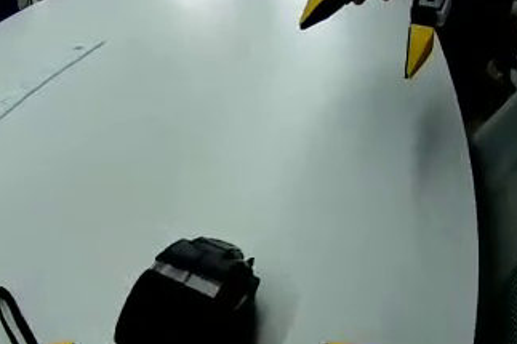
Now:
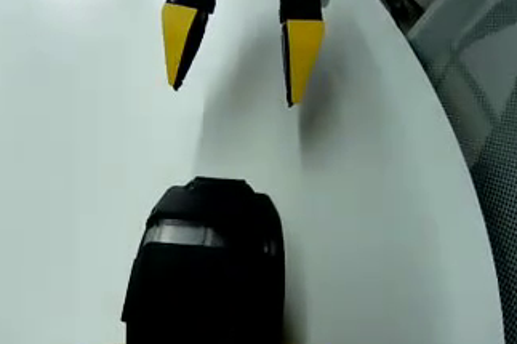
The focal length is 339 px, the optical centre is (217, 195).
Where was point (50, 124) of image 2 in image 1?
[135, 157]
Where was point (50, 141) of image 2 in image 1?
[130, 171]
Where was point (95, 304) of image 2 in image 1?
[121, 304]
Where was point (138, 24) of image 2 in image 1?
[231, 85]
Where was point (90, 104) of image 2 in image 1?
[170, 150]
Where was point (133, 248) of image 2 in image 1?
hidden
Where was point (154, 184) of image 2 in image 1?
[198, 230]
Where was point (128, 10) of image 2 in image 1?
[228, 69]
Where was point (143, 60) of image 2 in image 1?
[225, 121]
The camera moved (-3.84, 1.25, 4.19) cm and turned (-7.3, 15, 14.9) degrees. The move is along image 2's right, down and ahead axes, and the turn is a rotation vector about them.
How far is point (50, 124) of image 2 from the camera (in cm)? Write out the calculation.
Same point in image 1: (135, 157)
Lens distortion: too large to triangulate
Estimated depth ≈ 23.3 cm
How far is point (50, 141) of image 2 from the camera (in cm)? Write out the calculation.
Same point in image 1: (130, 171)
Lens distortion: too large to triangulate
Estimated depth ≈ 22.3 cm
